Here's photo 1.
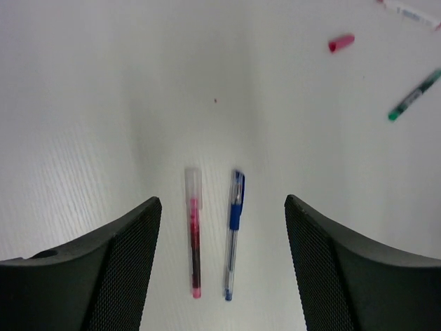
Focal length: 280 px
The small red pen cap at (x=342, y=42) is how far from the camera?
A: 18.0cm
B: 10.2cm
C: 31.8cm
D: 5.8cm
C
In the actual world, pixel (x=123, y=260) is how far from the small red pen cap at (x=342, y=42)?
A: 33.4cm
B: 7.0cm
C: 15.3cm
A
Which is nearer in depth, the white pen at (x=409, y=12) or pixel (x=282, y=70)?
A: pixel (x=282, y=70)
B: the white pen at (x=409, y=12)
A
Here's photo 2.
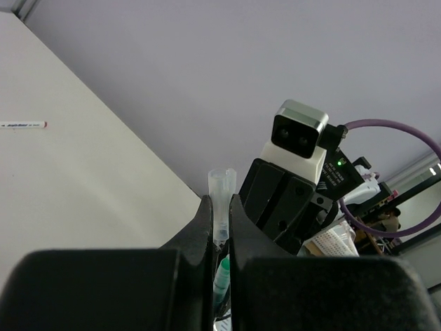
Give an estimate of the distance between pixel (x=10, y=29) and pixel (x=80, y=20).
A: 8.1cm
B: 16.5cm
B
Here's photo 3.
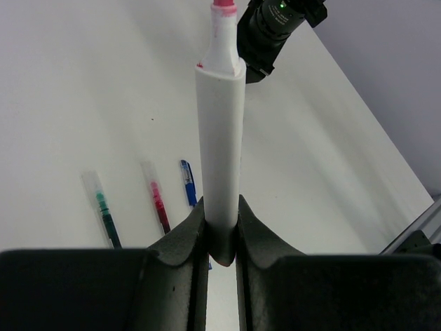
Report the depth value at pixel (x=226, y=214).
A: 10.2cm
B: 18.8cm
A
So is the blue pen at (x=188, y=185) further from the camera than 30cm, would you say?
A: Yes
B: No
A
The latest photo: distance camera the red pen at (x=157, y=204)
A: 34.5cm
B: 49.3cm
A
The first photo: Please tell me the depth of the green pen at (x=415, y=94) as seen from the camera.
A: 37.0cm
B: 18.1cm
A
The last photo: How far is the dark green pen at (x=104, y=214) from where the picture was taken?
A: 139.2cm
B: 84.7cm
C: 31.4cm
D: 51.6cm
C
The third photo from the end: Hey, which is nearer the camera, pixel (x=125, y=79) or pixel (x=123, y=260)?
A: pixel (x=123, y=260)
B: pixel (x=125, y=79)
A
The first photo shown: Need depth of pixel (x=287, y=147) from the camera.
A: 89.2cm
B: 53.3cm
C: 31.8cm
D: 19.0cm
C
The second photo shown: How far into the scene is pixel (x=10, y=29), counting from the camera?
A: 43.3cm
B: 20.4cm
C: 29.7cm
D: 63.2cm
D
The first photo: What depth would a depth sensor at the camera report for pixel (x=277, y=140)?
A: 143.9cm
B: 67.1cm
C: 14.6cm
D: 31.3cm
D
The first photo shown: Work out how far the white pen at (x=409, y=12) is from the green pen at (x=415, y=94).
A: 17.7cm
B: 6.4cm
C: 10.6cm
C
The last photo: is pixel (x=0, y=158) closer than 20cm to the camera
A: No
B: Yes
A
